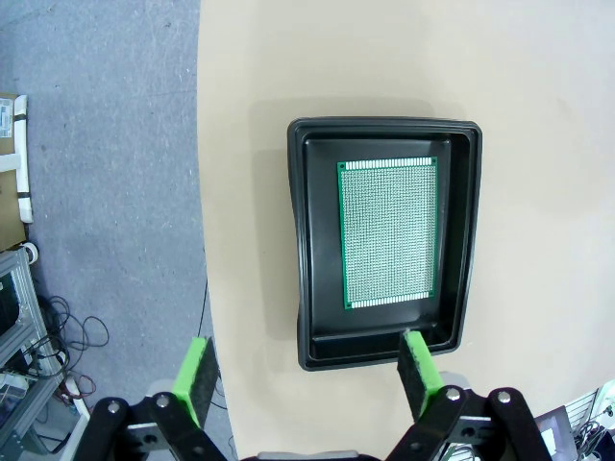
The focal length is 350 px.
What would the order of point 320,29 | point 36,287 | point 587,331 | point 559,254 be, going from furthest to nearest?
point 36,287, point 587,331, point 559,254, point 320,29

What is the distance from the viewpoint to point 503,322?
0.312 meters

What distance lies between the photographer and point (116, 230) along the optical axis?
3.588 ft

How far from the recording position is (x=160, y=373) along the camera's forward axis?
4.202 ft

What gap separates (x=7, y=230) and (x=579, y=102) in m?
1.540

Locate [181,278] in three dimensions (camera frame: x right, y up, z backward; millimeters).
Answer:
(-448, -151, -1168)

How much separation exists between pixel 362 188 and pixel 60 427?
2107 millimetres

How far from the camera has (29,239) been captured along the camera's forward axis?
1.061 meters

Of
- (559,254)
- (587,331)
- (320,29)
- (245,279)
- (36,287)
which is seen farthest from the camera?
(36,287)

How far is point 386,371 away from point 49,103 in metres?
1.332

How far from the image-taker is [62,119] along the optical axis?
961mm

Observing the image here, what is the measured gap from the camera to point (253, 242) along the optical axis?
0.854ft

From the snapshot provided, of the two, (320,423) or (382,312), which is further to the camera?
(320,423)

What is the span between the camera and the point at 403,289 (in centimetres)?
28.2

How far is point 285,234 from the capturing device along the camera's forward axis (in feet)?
0.858

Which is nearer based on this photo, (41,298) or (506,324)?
(506,324)

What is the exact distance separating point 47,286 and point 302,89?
1.417 meters

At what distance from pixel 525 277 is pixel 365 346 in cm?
17.9

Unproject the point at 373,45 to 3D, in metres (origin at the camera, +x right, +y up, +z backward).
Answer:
(0.049, 0.141, -0.229)

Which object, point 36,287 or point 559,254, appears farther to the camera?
point 36,287

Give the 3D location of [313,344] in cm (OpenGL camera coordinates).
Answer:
(0.5, -9.0, -27.6)

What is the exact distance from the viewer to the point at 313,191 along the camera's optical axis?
0.829 feet

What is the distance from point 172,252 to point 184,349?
0.407 meters
